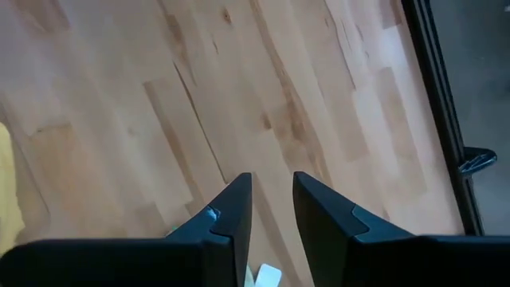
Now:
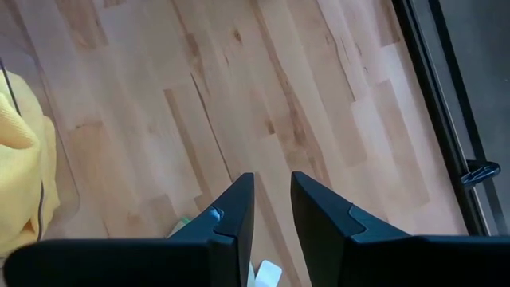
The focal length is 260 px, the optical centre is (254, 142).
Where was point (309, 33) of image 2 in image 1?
[307, 14]
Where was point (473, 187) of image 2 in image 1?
[470, 176]
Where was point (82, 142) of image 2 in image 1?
[47, 148]
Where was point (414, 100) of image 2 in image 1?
[415, 88]
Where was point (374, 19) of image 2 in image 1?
out of view
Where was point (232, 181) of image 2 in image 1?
[227, 183]
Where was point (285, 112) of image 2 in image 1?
[282, 104]
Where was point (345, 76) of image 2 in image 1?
[345, 62]
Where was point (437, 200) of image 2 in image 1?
[435, 190]
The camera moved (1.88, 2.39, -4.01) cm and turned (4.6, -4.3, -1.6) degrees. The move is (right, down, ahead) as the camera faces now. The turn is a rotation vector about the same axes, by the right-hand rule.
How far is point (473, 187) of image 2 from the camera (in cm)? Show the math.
Match in image 1: (470, 176)
Lens distortion: small
With the camera's turn undone = (470, 176) rotated by (-4.6, 4.3, 1.6) degrees = (508, 208)
Parallax in x = 508 - 473 = 35 px
Pixels from centre = 508 - 254 = 254 px
Depth = (focal length * move right - pixels from centre * move ahead) / parallax = (260 * 1.88 - 254 * (-4.01)) / 35 = (488.8 - (-1018.54)) / 35 = 1507.34 / 35 = 43.1 cm
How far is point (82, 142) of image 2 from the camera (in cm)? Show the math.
Match in image 1: (47, 148)
Lens distortion: small
With the camera's turn undone = (47, 148) rotated by (-4.6, 4.3, 1.6) degrees = (76, 163)
Parallax in y = 163 - 142 = 21 px
Pixels from centre = 163 - 142 = 21 px
Depth = (focal length * move down - pixels from centre * move ahead) / parallax = (260 * 2.39 - 21 * (-4.01)) / 21 = (621.4 - (-84.21)) / 21 = 705.61 / 21 = 33.6 cm
